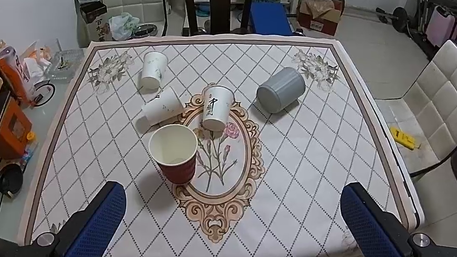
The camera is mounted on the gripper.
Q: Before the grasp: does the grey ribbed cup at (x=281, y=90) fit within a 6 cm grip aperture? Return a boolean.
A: False
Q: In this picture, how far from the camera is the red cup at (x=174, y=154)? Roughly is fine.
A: About 45 cm.
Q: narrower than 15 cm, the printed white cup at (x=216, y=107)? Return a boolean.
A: True
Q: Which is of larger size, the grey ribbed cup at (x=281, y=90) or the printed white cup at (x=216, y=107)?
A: The grey ribbed cup.
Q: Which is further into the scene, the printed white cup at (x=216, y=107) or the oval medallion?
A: The printed white cup.
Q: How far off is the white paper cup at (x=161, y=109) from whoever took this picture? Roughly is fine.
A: About 57 cm.
